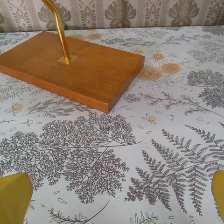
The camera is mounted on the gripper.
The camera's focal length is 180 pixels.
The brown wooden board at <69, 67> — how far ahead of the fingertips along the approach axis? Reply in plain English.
The gripper's remaining advance to be level with the brown wooden board at <69, 67> is 20.0 cm.
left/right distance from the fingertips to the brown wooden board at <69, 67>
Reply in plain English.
The lateral offset of the brown wooden board at <69, 67> from the gripper fingertips is 7.3 cm to the left.
